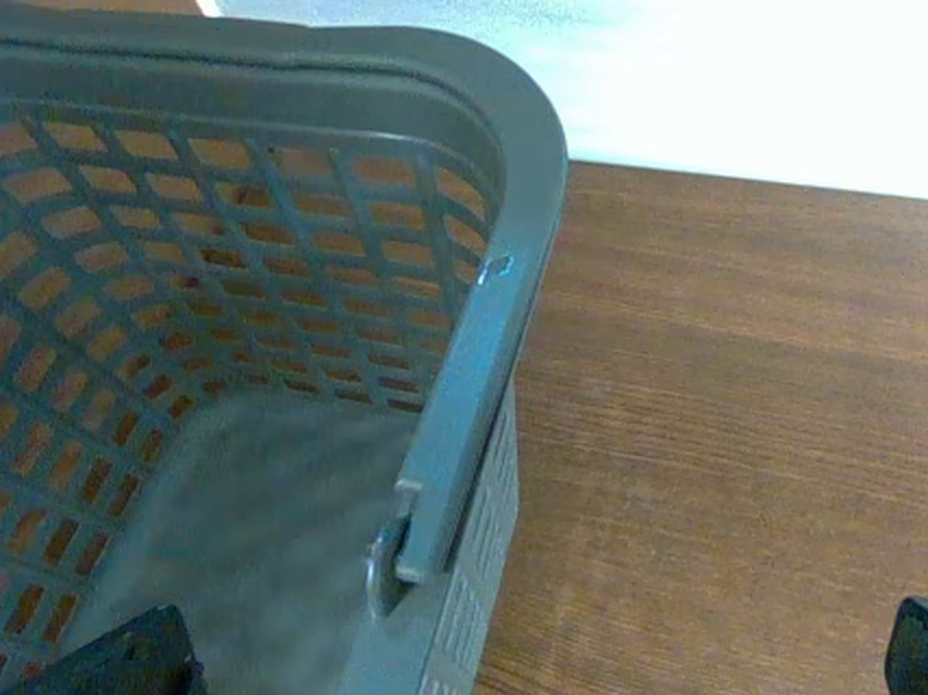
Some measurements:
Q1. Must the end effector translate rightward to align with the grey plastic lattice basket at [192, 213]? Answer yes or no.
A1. No.

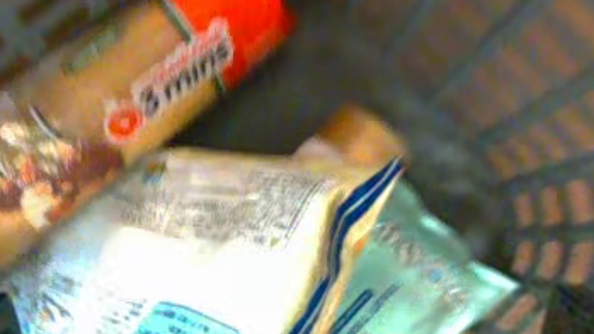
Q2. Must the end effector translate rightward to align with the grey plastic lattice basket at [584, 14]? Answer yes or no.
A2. Yes.

